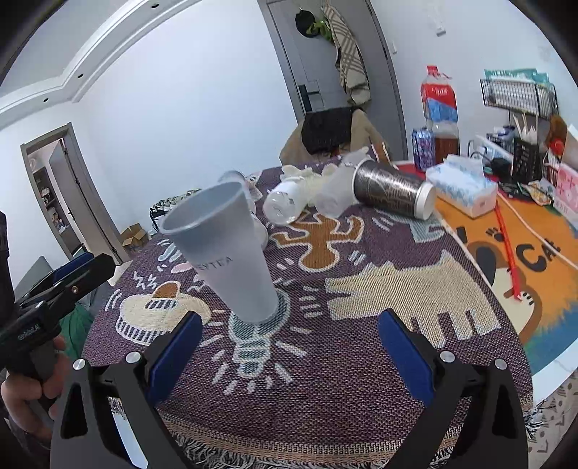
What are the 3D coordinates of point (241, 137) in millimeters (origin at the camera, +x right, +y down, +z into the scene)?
(-403, -940, 1703)

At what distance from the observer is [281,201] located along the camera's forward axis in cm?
39.4

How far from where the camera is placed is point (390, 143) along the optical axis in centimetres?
160.1

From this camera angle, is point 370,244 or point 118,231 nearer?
point 370,244

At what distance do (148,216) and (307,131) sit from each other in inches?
84.07

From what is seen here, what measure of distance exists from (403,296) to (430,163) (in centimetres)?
42.6

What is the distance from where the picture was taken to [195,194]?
21.2cm

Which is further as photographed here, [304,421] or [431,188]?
[431,188]

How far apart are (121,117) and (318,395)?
2.659 metres

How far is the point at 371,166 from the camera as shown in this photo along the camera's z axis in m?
0.349

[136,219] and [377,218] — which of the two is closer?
[377,218]

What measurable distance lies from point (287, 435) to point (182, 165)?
221.9 centimetres

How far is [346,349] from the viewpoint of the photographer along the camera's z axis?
195mm

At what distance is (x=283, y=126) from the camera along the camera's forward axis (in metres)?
1.629

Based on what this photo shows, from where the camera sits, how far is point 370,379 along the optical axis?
0.529 ft

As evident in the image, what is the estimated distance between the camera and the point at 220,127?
1.648m

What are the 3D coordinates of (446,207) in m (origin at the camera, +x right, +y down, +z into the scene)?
(0.299, -0.076, 0.337)

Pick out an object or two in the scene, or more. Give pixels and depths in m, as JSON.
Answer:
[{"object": "dark patterned tumbler", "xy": [391, 192], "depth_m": 0.319}, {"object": "tissue box", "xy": [464, 188], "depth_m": 0.284}]
